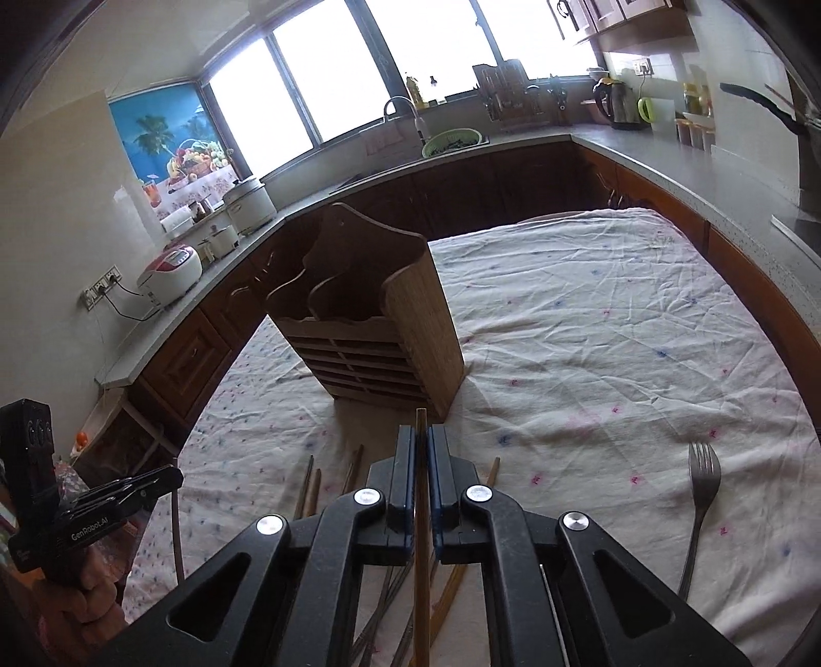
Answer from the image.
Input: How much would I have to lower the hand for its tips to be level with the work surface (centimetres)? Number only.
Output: 11.4
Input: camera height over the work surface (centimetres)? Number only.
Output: 22.1
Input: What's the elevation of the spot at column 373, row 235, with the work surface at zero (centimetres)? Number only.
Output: 14.8
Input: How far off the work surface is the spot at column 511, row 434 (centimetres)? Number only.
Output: 0.0
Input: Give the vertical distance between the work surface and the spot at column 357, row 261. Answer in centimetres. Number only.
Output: 12.9
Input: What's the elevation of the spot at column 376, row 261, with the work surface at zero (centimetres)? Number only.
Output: 12.7
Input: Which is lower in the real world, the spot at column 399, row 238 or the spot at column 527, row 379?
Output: spot at column 527, row 379
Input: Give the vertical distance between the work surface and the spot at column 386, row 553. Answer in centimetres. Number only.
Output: 15.1
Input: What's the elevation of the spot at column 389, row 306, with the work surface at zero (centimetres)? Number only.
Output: 12.3
